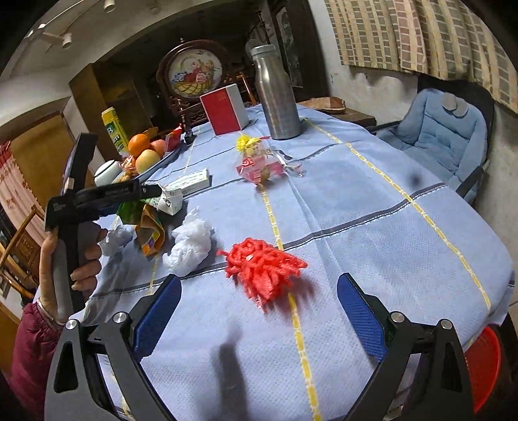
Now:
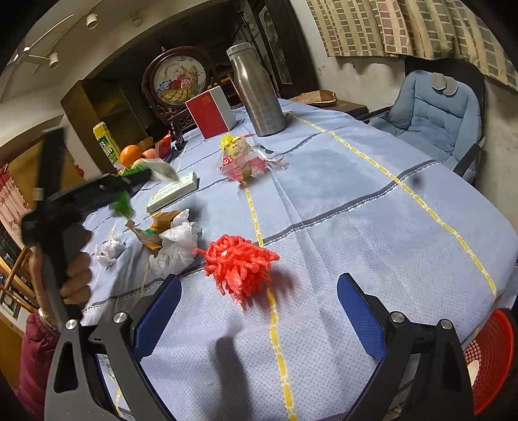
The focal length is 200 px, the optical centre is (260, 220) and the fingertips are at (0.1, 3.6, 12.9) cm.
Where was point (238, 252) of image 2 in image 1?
[269, 257]
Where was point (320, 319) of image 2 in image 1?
[341, 326]
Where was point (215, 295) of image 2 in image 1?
[234, 297]
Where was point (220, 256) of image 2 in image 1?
[245, 259]
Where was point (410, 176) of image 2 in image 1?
[422, 197]
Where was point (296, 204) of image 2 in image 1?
[315, 213]
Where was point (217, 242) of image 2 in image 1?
[241, 245]
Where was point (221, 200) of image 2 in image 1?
[237, 201]
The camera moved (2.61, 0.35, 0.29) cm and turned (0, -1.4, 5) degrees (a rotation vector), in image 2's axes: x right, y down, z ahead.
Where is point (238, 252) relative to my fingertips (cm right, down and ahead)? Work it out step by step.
Same point in image 1: (269, 257)
Lens distortion: small
Without the rotation = (269, 257) rotated by (0, 1.4, -5) degrees = (277, 256)
Shift in x = 277 − 238 = 39 px
Pixels from centre = 277 − 260 = 17 px
Depth = (focal length × move right − pixels from centre × move ahead) / shift = (200 × 2.61 − 17 × 0.29) / 39 = (522 − 4.93) / 39 = 517.07 / 39 = 13.3 cm
Right of the camera = (x − centre x) × depth / focal length = (238 − 260) × 13.3 / 200 = -1.5 cm
Down from the camera = (y − centre y) × depth / focal length = (252 − 220) × 13.3 / 200 = 2.1 cm
From the fingertips = (right, down, depth) − fingertips = (-1.5, 2.1, 13.3) − (0.1, 3.6, 12.9) = (-1.6, -1.5, 0.4) cm
Is that point where the fingertips would close? maybe
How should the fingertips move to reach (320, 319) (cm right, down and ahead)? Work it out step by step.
Same point in image 1: (341, 326)
Lens distortion: too large to triangulate
Depth by eye ≈ 11.5 cm
Right of the camera ≈ 3.9 cm
Down from the camera ≈ 6.5 cm
From the fingertips = (right, down, depth) − fingertips = (3.9, 6.5, 11.5) − (0.1, 3.6, 12.9) = (3.8, 2.9, -1.4) cm
Is that point where the fingertips would close? no
